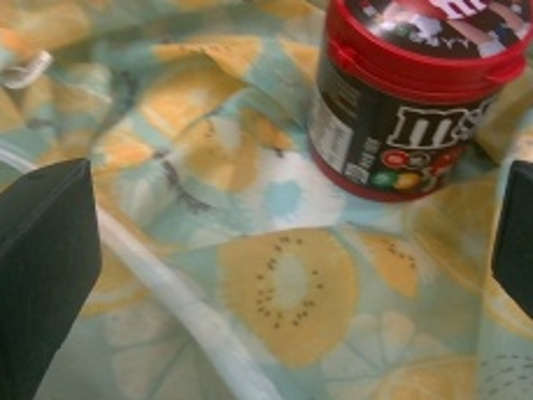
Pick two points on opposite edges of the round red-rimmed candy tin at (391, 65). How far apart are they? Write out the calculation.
Actual span: about 5.5 cm
Opposite edges: (323, 49), (498, 90)
Span in pixels = sqrt((498 - 323)^2 + (90 - 49)^2) = 180 px
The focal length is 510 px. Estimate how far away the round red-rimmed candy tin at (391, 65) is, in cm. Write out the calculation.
Distance from the camera = focal length * actual span / span in pixels = 510 * 5.5 / 180 = 15.6 cm
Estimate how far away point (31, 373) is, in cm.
7.6
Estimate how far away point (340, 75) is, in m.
0.164
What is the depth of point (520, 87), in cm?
19.6
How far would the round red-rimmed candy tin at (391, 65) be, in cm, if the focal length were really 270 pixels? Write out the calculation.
Distance from the camera = focal length * actual span / span in pixels = 270 * 5.5 / 180 = 8.2 cm
